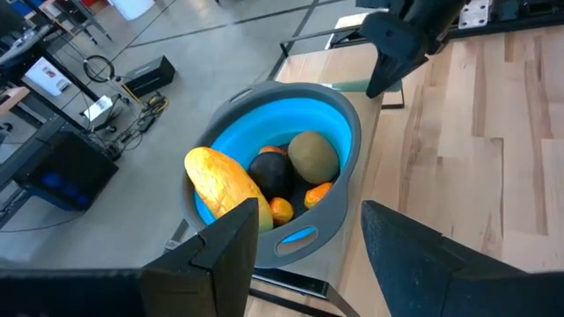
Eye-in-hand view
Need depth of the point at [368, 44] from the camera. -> 46.9 centimetres
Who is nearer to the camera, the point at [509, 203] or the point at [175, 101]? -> the point at [509, 203]
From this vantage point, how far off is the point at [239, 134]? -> 36.7 centimetres
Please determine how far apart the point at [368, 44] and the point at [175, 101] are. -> 263.3 centimetres
